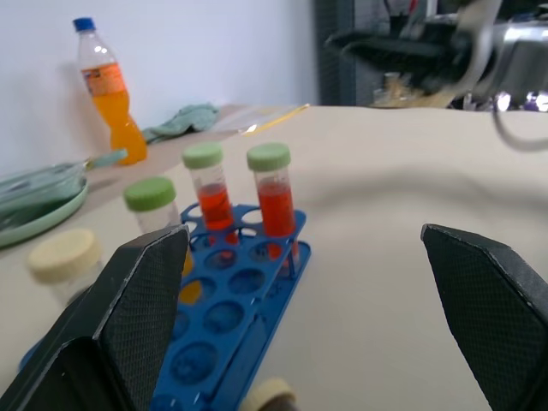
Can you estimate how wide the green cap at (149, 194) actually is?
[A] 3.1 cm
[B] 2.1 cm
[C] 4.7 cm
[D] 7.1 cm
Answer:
[A]
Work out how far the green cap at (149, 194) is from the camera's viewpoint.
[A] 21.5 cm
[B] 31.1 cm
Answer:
[A]
